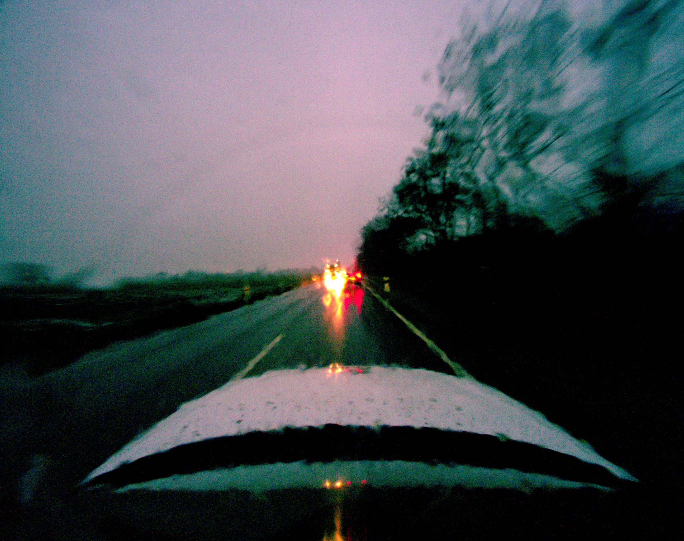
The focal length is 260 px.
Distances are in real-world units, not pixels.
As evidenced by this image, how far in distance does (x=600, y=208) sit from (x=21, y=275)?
20163mm

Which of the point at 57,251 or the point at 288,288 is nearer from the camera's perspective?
the point at 57,251

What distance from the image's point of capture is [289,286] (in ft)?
91.6

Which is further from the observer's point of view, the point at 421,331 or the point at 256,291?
the point at 256,291

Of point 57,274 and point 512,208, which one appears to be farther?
point 512,208

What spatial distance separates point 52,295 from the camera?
7603 millimetres

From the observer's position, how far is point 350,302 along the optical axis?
22665mm

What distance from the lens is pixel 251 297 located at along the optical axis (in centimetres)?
1823

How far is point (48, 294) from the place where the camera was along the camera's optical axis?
7.65m

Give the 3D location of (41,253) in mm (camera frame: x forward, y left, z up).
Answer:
(7514, 8979, 432)

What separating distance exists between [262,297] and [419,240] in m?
24.1

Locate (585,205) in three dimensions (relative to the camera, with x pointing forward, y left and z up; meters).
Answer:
(13.25, -12.39, 3.25)

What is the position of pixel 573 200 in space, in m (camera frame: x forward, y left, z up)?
(11.67, -10.32, 3.09)

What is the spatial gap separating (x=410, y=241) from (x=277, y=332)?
29243mm

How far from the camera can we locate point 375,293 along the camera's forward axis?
55.2 feet

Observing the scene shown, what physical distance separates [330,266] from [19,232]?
164 ft

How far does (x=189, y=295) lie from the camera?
125 ft

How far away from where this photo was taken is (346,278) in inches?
899

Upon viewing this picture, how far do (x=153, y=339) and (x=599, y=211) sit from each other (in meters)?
16.8

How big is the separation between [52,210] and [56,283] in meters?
2.13

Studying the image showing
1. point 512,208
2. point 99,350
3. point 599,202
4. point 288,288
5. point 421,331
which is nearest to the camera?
point 421,331

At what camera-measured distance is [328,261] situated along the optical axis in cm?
5951

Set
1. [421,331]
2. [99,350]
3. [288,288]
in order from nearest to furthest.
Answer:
[421,331]
[99,350]
[288,288]
